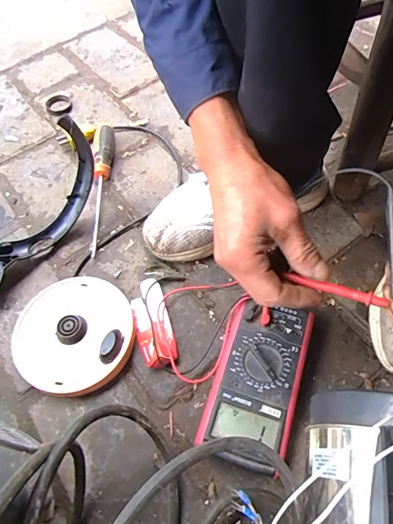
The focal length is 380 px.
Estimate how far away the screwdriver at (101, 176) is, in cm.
56.4
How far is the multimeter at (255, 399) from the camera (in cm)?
40.7
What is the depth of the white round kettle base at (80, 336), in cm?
45.0
